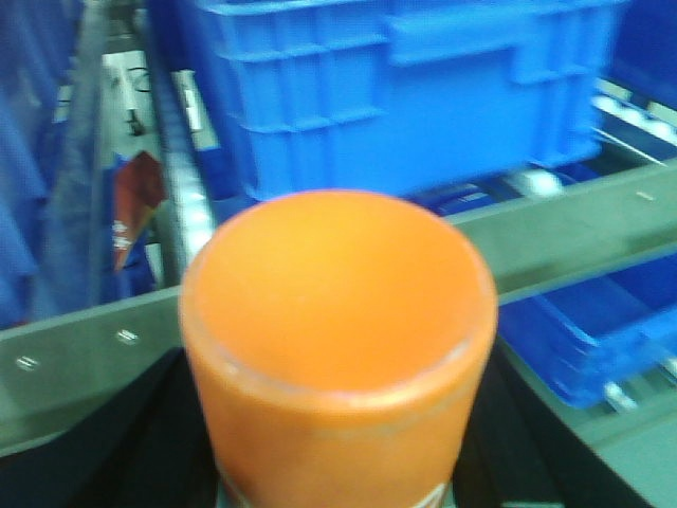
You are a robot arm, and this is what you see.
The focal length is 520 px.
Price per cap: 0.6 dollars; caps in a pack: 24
Q1. is the spot at pixel column 268, row 177 nearer to camera compared to the spot at pixel column 518, row 474
Yes or no?
A1. No.

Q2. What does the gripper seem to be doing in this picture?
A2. It seems to be holding or picking up an orange object near some blue plastic bins.

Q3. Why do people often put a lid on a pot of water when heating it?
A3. The lid keeps heat in, so the water boils sooner.

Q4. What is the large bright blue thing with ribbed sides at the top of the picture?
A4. It looks like a plastic bin or crate.

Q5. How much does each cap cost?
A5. Each cap costs 0.6 dollars.

Q6. How much further from the camera does the spot at pixel column 62, row 413 appear to be than the orange cylinder seen at column 340, row 329?
A6. Approximately 10.5 inches.

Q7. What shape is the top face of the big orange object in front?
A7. Round, like a disc

Q8. Camera distance of the spot at pixel column 269, row 285?
A8. Approximately 3.1 inches.

